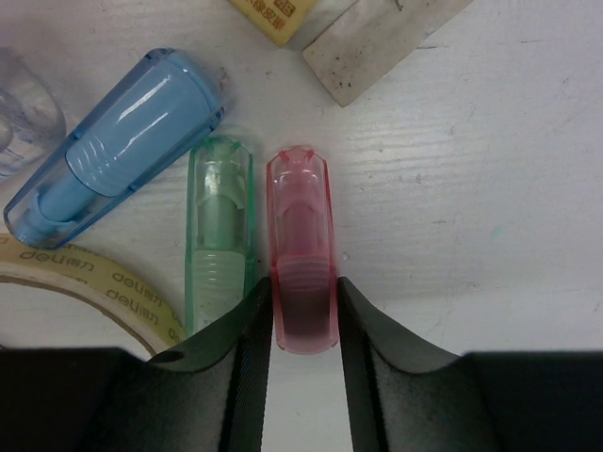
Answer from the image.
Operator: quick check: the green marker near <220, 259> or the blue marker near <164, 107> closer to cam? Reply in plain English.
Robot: Of the green marker near <220, 259> and the blue marker near <164, 107>, the one in front from the camera's view is the blue marker.
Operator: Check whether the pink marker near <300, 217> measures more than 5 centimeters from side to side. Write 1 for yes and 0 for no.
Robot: 0
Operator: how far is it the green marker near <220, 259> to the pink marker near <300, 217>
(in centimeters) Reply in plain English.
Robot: In the real scene, the green marker near <220, 259> and the pink marker near <300, 217> are separated by 3.2 centimeters, point to point.
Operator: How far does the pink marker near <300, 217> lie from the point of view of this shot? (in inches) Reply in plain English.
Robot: The distance between the lens and the pink marker near <300, 217> is 5.0 inches.
